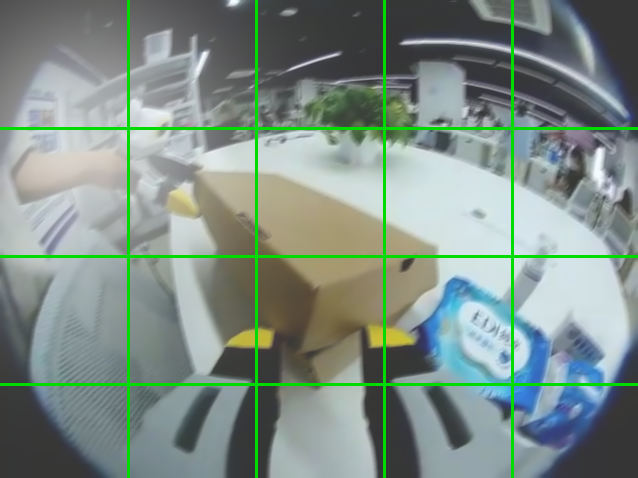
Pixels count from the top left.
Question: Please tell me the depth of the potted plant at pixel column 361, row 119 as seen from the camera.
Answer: Approx. 57.7 centimeters

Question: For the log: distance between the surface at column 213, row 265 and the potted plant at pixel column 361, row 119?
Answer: Approx. 57.5 centimeters

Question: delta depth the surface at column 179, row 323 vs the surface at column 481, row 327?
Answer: Approx. 8.7 centimeters

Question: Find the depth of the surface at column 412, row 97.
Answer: Approx. 447.0 centimeters

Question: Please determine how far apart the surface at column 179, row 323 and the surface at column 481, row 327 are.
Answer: Approx. 38.1 centimeters

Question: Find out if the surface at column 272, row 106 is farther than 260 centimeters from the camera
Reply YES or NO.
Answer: YES

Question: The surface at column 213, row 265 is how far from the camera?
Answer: Approx. 31.2 centimeters

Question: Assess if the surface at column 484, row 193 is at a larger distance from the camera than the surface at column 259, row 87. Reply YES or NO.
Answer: NO

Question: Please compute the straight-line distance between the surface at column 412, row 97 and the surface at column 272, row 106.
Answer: Approx. 414.1 centimeters

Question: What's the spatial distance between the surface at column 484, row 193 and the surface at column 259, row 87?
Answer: Approx. 687.0 centimeters

